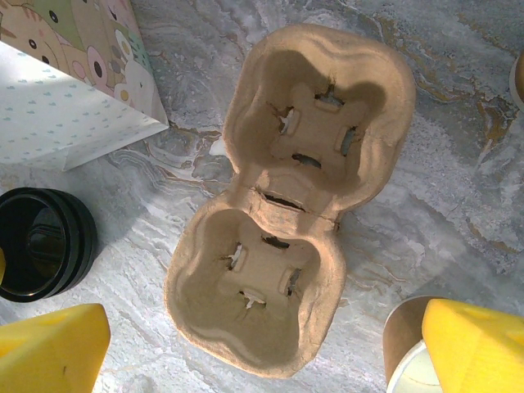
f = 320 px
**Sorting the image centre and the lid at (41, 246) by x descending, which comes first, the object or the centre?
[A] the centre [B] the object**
A

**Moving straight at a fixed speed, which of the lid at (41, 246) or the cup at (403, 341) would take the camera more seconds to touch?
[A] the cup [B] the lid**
B

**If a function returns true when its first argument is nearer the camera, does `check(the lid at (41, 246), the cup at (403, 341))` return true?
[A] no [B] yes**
A

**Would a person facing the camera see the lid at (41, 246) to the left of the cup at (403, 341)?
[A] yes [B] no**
B

